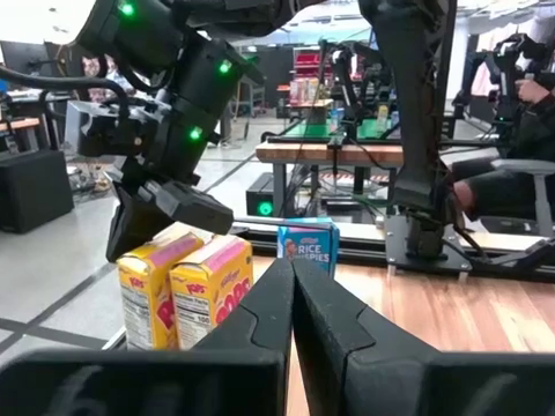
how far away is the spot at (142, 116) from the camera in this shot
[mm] 283
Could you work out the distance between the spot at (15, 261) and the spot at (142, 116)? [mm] 2843
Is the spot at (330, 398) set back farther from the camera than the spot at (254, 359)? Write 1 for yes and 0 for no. 1
